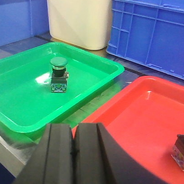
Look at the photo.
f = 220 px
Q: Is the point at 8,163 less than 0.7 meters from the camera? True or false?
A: True
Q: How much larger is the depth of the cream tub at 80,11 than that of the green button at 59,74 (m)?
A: 0.166
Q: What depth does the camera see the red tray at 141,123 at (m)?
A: 0.419
